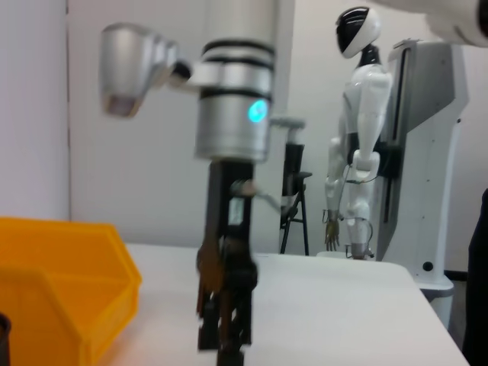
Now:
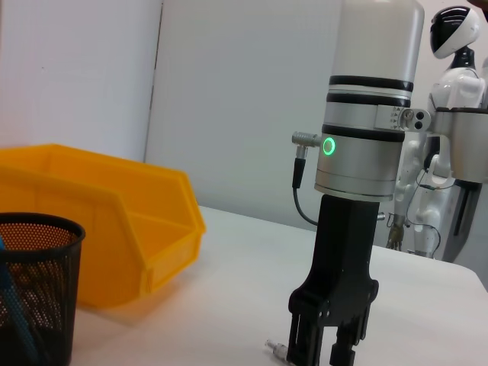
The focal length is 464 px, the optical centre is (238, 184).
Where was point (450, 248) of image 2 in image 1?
[382, 236]
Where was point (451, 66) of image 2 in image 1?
[359, 64]
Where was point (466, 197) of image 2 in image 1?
[389, 186]
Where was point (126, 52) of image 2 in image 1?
[35, 98]
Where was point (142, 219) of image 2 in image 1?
[73, 280]
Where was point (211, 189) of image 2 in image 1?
[145, 224]
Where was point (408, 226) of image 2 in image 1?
[342, 219]
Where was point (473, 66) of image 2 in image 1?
[379, 62]
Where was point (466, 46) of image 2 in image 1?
[370, 43]
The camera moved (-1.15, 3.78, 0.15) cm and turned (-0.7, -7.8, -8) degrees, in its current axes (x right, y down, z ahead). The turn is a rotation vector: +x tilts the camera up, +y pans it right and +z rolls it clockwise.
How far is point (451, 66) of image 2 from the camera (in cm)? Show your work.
Match in image 1: (359, 64)
Lens distortion: small
Without the rotation = (359, 64) rotated by (0.7, 7.8, 8) degrees = (447, 75)
Disparity in y = 75 - 66 = 9 px, too small to triangulate
Depth by eye ≈ 196.7 cm
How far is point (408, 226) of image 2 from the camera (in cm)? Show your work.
Match in image 1: (342, 219)
Lens distortion: small
Without the rotation = (342, 219) rotated by (0.7, 7.8, 8) degrees = (405, 234)
Disparity in y = 234 - 226 = 8 px, too small to triangulate
Depth by eye ≈ 234.0 cm
